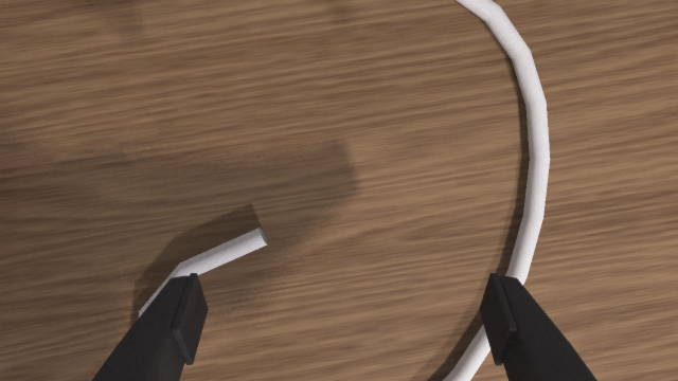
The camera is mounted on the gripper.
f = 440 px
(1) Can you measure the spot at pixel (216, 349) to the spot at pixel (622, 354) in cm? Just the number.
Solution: 15.0
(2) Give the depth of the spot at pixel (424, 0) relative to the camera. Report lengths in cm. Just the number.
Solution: 16.1
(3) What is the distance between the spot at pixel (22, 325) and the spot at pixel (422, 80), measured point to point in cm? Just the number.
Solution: 16.8
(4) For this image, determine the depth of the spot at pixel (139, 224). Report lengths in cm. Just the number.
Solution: 15.9
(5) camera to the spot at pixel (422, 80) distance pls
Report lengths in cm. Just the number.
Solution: 16.2
